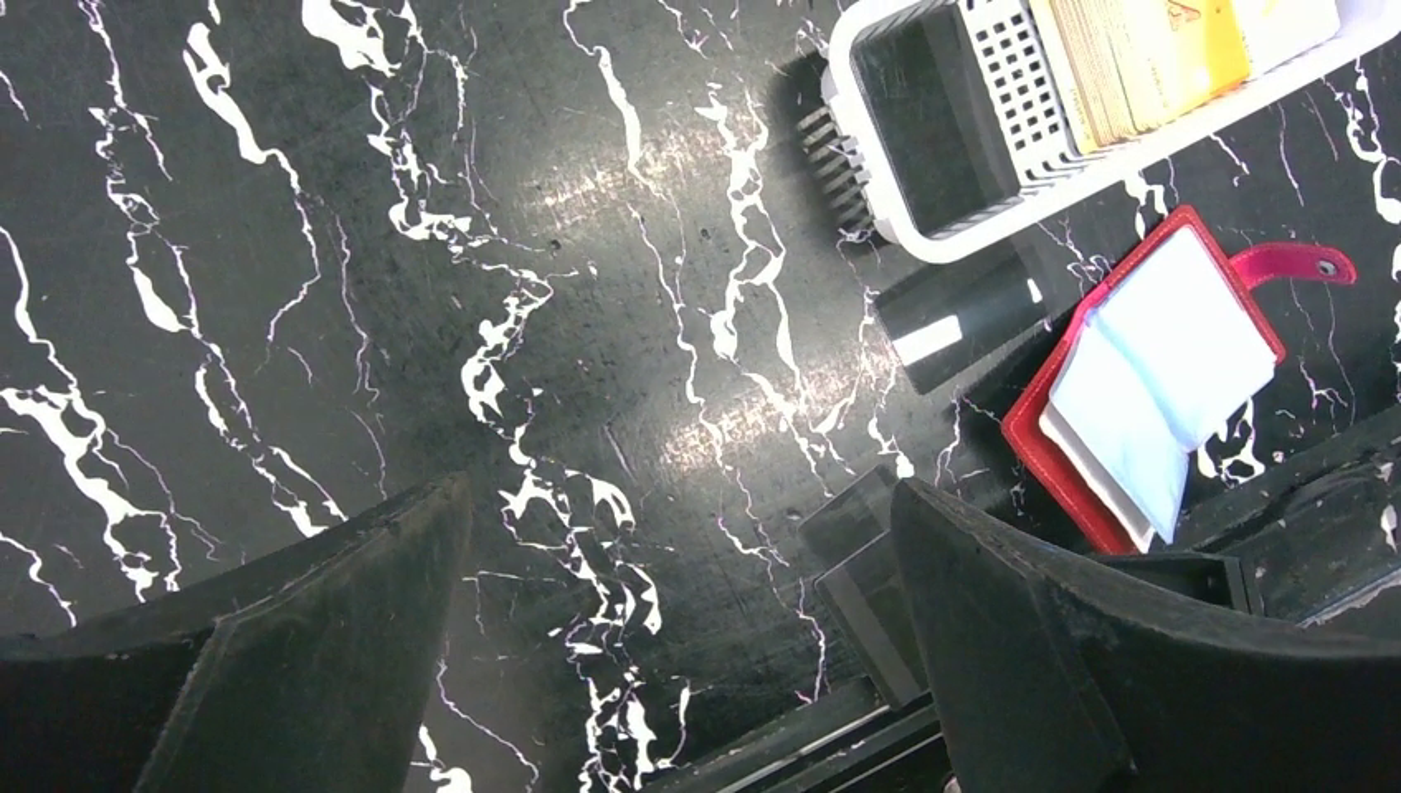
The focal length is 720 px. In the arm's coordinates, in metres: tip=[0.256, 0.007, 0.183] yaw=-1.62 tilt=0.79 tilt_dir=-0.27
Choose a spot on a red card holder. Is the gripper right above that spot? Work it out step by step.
Red card holder: pixel (1281, 260)
Where the gripper would land: (600, 401)
Gap right in the image ≈ 0.334 m
Gap up in the image ≈ 0.065 m
Image right, in the arm's axes = (cos(yaw), sin(yaw)) = (cos(-1.62), sin(-1.62)) = (-0.049, -0.999)
Image up, in the arm's axes = (-sin(yaw), cos(yaw)) = (0.999, -0.049)
Move = gap right * image right + gap up * image up = 0.334 * (-0.049, -0.999) + 0.065 * (0.999, -0.049) = (0.049, -0.337) m
Goal = tip + move = (0.256, 0.007) + (0.049, -0.337) = (0.305, -0.330) m
Length of the move = sqrt(0.049^2 + (-0.337)^2) = 0.341 m
Lined up (within 0.02 m)? 0.341 >= 0.02, so no
